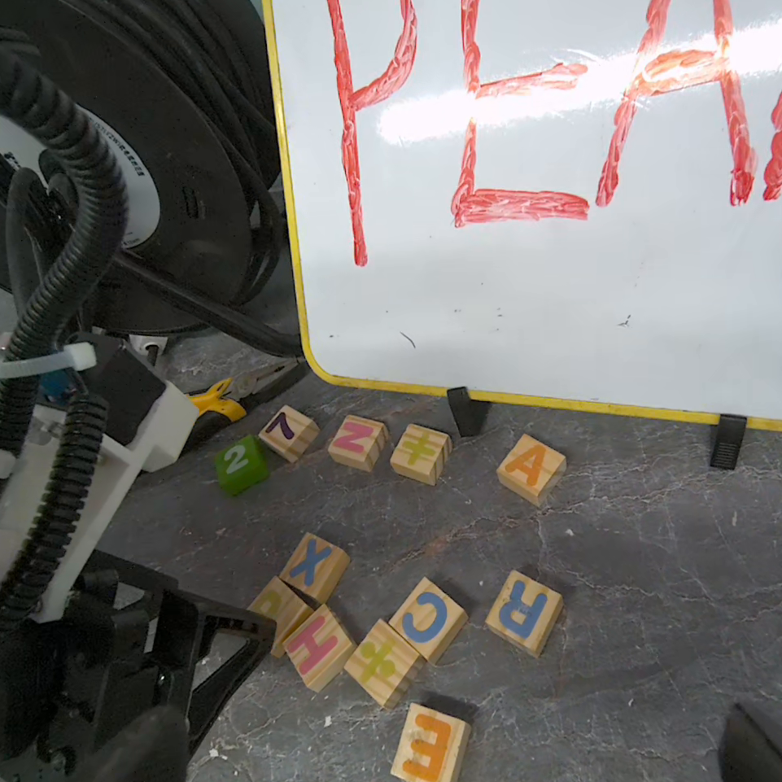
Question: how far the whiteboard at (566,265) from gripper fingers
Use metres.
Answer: 0.266 meters

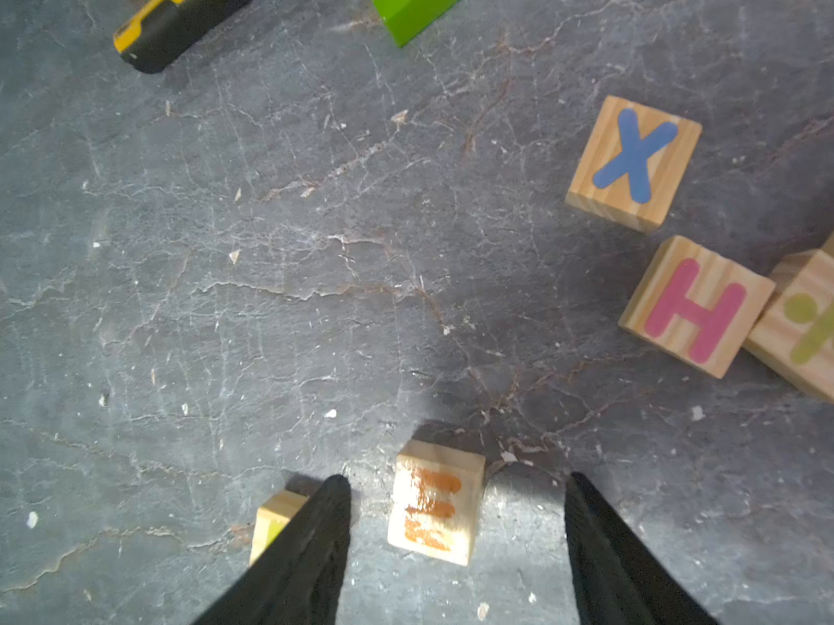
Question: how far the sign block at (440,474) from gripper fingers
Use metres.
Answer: 0.025 meters

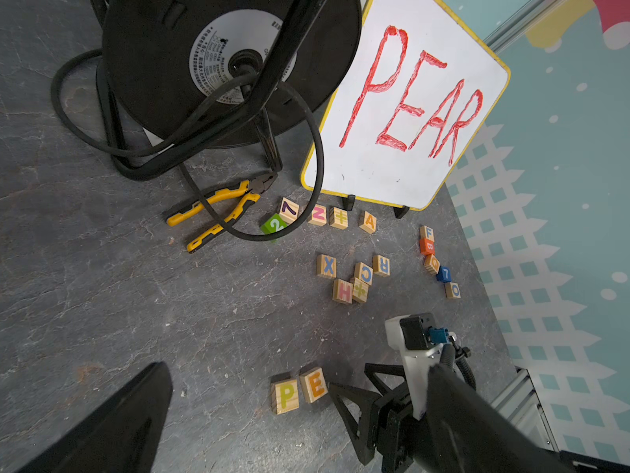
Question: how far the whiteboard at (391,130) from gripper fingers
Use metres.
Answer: 0.419 meters

